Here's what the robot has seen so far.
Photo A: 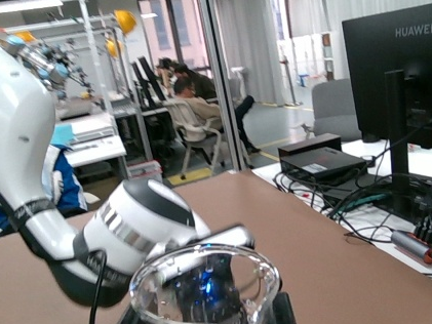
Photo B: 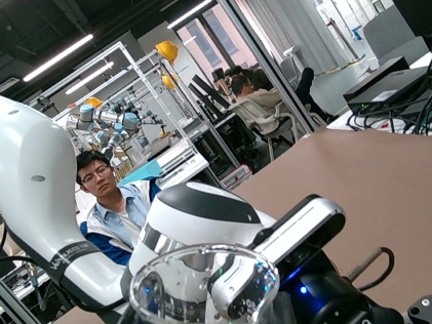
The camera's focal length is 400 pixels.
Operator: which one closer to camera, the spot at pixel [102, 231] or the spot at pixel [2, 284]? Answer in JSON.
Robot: {"estimate": "spot at pixel [2, 284]"}
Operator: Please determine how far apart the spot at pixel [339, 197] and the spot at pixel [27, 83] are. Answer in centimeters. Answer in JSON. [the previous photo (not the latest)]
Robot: {"estimate_cm": 76.6}
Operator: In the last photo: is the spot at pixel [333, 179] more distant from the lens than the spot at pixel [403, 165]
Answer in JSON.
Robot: {"estimate": true}
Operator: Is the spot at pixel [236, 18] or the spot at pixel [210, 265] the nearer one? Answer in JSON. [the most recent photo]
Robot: {"estimate": "spot at pixel [210, 265]"}
